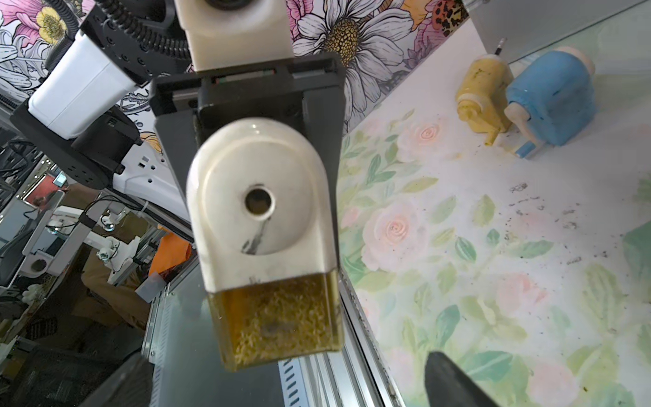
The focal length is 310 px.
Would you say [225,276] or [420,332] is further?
[420,332]

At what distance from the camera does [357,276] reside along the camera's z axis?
0.499 m

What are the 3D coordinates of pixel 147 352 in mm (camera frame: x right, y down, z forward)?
(-462, 357, 771)

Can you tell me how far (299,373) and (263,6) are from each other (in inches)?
18.48

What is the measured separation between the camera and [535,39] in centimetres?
50.0

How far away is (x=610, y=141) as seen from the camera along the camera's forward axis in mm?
380

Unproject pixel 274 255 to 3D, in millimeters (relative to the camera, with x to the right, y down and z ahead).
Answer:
(-19, 17, 109)

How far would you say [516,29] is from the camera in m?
0.492

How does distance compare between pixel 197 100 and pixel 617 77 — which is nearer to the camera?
pixel 197 100

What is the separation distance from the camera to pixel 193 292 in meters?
0.782

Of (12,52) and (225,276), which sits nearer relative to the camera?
(225,276)

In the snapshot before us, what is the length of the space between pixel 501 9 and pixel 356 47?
0.285 meters

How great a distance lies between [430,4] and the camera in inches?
26.89

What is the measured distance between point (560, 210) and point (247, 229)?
387mm

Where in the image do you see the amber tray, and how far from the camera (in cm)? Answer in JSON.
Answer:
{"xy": [275, 354], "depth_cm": 12.5}

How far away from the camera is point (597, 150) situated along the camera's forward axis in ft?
1.259

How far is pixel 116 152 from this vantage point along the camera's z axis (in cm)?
36.7

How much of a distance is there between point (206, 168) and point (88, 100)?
272mm
